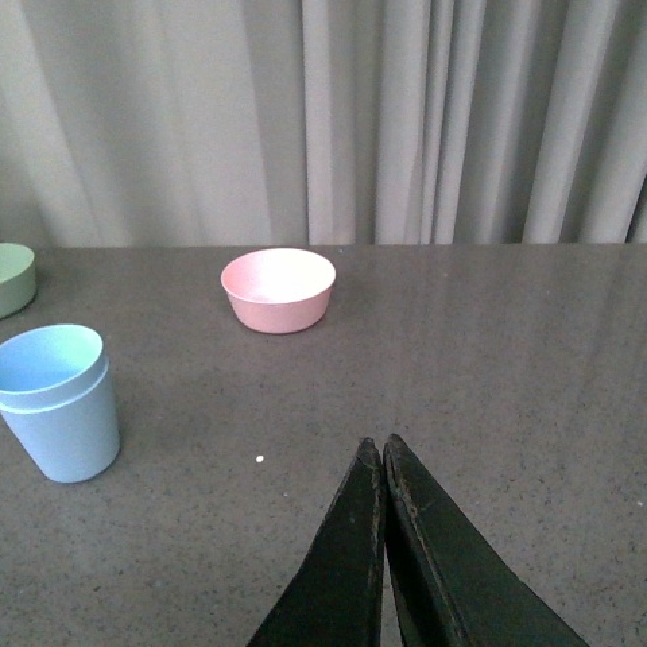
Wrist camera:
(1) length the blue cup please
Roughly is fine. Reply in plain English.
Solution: Tip to tip, the blue cup measures about 116 mm.
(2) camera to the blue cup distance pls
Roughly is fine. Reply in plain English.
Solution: The z-distance from the camera to the blue cup is 346 mm.
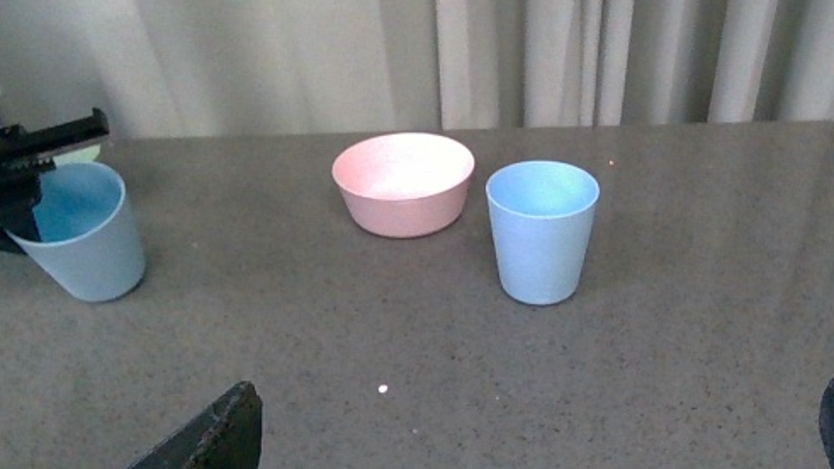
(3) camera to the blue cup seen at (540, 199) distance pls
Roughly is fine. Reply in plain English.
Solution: The z-distance from the camera to the blue cup seen at (540, 199) is 507 mm.
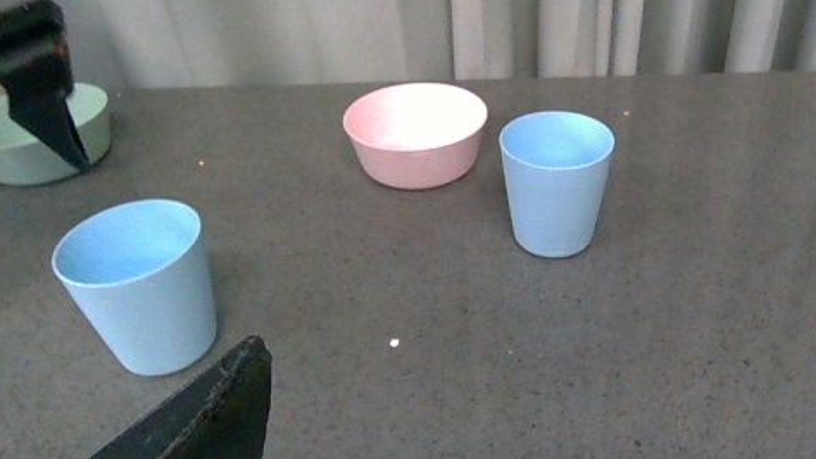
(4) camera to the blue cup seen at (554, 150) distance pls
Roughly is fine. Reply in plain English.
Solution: The z-distance from the camera to the blue cup seen at (554, 150) is 506 mm.
